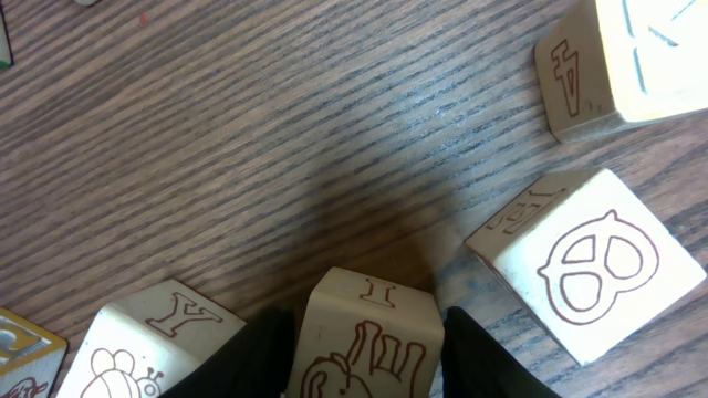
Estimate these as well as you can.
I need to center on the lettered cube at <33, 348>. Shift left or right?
Left, that's it.
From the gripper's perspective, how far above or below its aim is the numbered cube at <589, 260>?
Approximately 3.0 cm up.
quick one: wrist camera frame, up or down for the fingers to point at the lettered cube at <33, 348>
Shift down, then it points at the lettered cube at <33, 348>.
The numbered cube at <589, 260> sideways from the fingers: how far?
4.8 cm right, roughly.
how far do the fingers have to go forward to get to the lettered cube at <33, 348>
About 0.8 cm.
